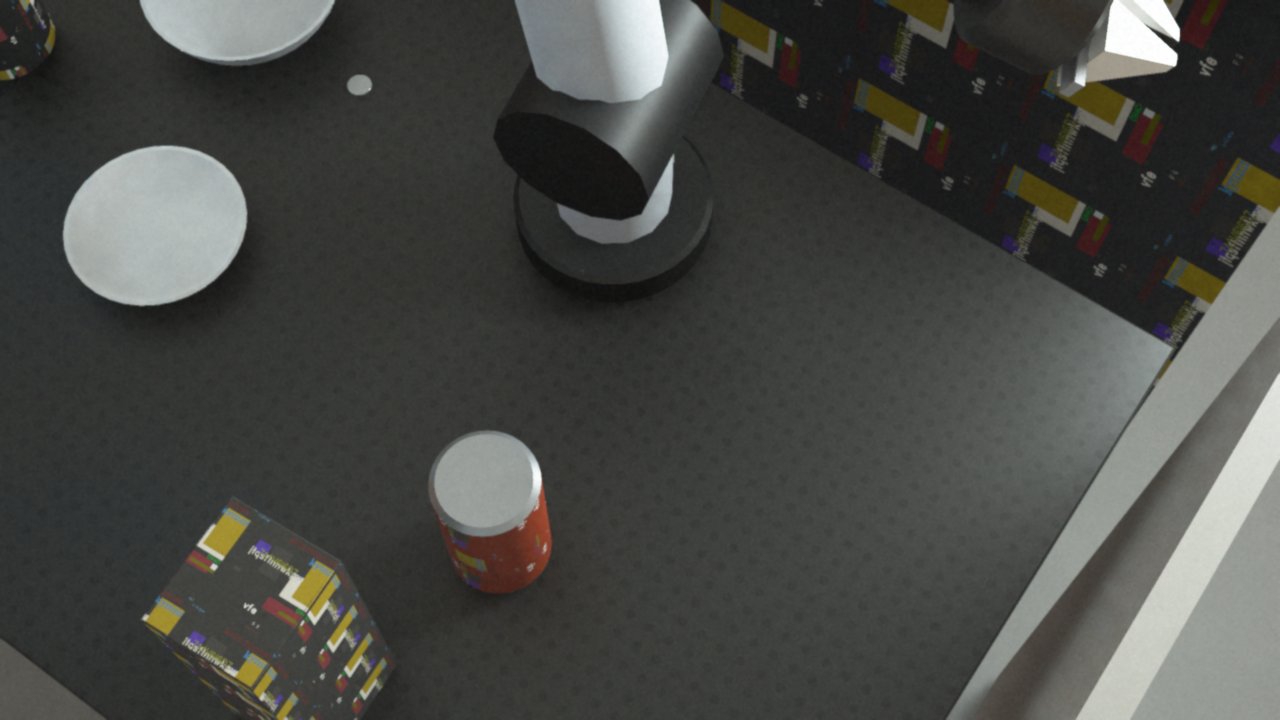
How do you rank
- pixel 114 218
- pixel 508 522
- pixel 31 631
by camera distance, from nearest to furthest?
1. pixel 508 522
2. pixel 31 631
3. pixel 114 218

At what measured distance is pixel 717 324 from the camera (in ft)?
3.76

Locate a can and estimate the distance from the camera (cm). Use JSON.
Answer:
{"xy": [491, 510], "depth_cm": 96.1}

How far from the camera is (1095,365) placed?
44.54 inches

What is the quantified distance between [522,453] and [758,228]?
29.3 cm

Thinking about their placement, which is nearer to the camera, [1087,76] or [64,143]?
[1087,76]

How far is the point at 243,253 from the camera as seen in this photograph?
1170 millimetres

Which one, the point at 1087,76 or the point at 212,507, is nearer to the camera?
the point at 1087,76

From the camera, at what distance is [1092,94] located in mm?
1255

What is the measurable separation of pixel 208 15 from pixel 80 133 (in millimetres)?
131

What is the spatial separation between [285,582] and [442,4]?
0.56 m

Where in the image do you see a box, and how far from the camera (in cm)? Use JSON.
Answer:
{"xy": [271, 623], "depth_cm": 84.1}

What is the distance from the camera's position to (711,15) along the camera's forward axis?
148.5cm

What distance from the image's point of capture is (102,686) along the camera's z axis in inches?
41.03

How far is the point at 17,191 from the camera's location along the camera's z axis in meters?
1.19

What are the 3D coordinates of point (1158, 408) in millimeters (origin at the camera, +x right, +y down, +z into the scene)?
(640, 60, 2049)

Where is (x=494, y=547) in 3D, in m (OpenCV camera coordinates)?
(-0.086, 0.110, 0.978)

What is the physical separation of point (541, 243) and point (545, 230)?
1.0 cm

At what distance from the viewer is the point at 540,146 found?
3.324 feet
